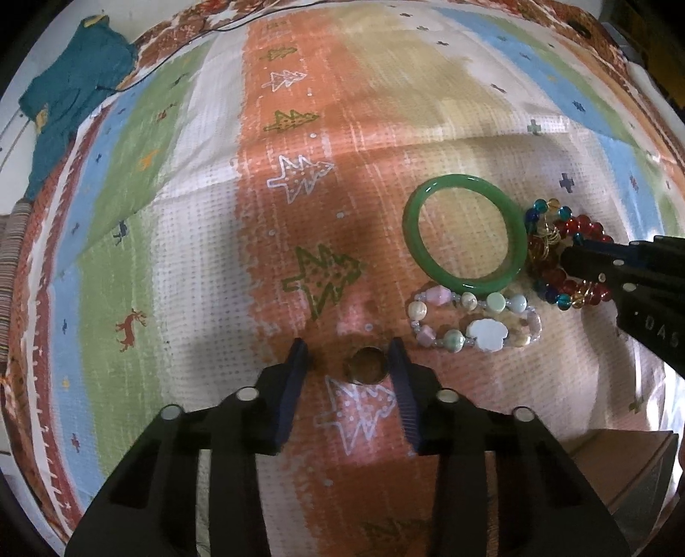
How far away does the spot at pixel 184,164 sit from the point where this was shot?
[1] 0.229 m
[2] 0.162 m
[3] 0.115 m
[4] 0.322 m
2
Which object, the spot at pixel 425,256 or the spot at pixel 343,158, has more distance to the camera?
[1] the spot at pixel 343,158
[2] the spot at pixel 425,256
1
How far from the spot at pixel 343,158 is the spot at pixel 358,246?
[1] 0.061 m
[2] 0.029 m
1
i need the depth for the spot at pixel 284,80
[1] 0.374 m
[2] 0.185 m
2
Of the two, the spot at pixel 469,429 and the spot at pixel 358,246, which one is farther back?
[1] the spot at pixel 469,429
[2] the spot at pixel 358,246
2
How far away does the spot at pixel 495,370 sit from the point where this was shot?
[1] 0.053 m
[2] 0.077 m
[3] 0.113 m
3
